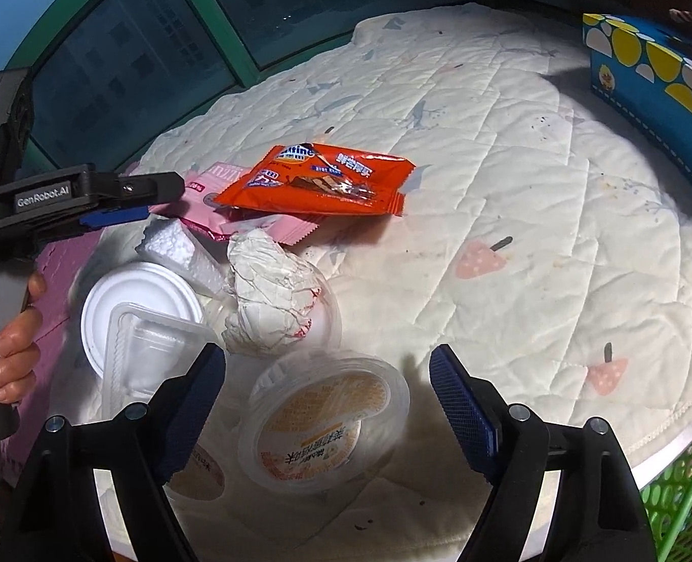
**Give a pixel on an orange bag, and its distance along the optical axis in cm. If something is missing from the image, reply 'None'.**
x=319, y=182, 18.0 centimeters

**Where in the image can you see a crumpled tissue? If something is missing from the image, reply 'None'.**
x=269, y=293

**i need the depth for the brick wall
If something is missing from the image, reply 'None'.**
None

